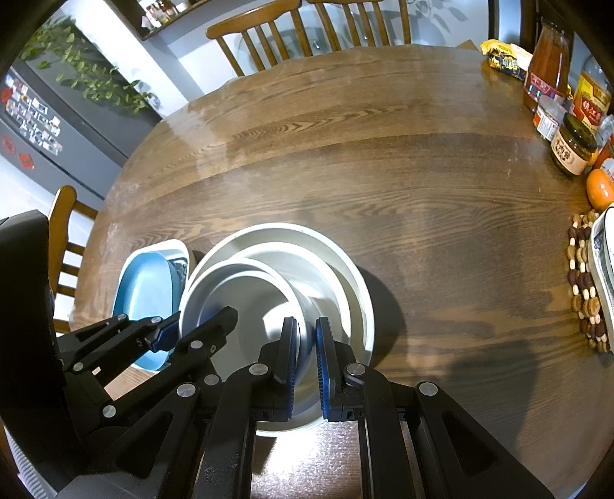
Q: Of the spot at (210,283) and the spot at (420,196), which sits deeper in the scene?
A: spot at (420,196)
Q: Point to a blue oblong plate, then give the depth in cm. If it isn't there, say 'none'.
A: (146,291), 24 cm
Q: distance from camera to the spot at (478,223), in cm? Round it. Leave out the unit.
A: 17
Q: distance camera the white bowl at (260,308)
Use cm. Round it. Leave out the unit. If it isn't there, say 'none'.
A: 17
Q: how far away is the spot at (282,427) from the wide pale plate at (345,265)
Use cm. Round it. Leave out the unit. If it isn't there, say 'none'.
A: 10
